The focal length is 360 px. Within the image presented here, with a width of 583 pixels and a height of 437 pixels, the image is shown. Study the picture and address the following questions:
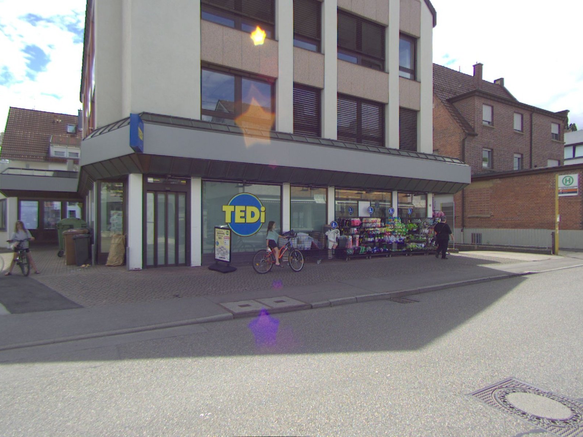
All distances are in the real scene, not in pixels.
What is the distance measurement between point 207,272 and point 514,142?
90.1 ft

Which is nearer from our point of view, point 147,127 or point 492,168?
point 147,127

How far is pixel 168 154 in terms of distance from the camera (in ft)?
29.8

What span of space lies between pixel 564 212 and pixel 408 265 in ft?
44.4

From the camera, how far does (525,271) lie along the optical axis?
449 inches

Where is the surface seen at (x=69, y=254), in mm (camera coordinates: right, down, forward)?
(-6866, 1071, 10772)

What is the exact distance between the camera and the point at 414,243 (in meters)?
14.6

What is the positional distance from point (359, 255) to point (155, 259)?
718 cm

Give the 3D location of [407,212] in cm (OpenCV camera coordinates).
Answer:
(491, -24, 1544)

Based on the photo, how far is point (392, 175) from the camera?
533 inches

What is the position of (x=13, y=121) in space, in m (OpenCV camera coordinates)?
(-27.22, -9.10, 33.90)

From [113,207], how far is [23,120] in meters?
32.9

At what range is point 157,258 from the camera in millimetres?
9975

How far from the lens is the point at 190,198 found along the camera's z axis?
33.9 ft

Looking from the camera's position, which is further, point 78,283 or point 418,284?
point 418,284

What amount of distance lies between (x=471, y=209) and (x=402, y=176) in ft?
41.4

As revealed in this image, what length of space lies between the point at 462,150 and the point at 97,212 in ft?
73.9

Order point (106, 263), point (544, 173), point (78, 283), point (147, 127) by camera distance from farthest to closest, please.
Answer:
1. point (544, 173)
2. point (106, 263)
3. point (147, 127)
4. point (78, 283)

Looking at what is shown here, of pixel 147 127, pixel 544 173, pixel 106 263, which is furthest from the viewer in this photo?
pixel 544 173

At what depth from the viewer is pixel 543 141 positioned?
30.2 m

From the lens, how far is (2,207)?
62.4ft

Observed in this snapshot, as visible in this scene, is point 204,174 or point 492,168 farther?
point 492,168

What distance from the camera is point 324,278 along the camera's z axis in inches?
359
